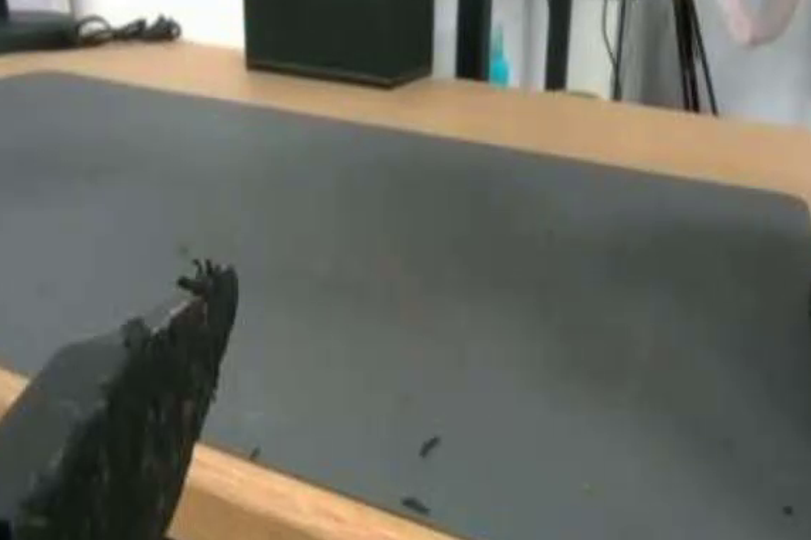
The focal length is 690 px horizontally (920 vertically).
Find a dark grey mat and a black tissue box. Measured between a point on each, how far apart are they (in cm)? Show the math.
Dark grey mat: at (356, 275), depth ≈ 39.5 cm
Black tissue box: at (336, 24), depth ≈ 80.1 cm
Gap in the image plane ≈ 24.3 cm
Depth gap = 80.1 - 39.5 = 40.6 cm
Total distance = sqrt(gap in the image plane^2 + depth gap^2) = sqrt(24.3^2 + 40.6^2) = 47.3 cm
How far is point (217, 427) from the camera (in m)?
0.28
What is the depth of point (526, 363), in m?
0.33
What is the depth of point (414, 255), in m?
0.42
